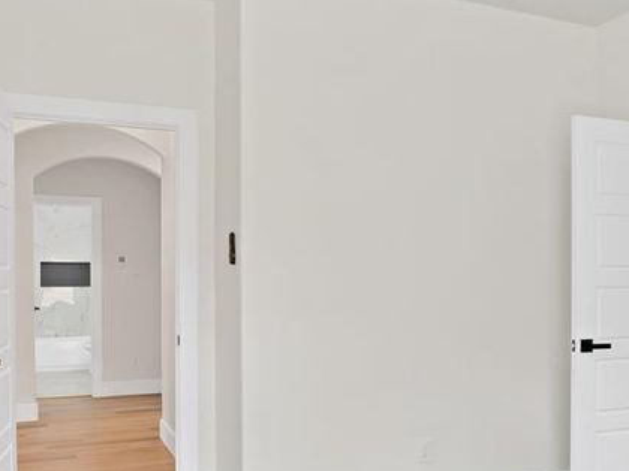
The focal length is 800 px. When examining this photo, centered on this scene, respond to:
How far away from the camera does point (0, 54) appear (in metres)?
3.97

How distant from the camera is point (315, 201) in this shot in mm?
3825

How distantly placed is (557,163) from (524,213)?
35 centimetres

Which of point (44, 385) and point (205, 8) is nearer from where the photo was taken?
point (205, 8)

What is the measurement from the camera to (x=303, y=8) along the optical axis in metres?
3.86

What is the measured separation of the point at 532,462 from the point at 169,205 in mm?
2874

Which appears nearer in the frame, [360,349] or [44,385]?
[360,349]

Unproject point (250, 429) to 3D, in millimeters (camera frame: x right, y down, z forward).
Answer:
(-286, 895, 3656)

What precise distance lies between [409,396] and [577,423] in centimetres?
83

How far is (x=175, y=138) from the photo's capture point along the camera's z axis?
4.26 metres

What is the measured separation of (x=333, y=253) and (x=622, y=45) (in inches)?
79.1

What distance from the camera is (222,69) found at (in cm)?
412

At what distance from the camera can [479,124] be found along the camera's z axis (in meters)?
4.18

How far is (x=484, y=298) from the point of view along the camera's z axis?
413 centimetres

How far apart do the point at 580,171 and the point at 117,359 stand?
20.8ft

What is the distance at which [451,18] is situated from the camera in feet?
13.7

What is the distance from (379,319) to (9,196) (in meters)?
1.78

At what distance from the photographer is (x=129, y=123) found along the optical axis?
4.14m

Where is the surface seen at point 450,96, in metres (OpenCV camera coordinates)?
(0.71, -0.72, 4.13)

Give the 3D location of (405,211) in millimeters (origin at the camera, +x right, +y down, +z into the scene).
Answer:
(461, -118, 3996)

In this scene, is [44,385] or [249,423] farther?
[44,385]
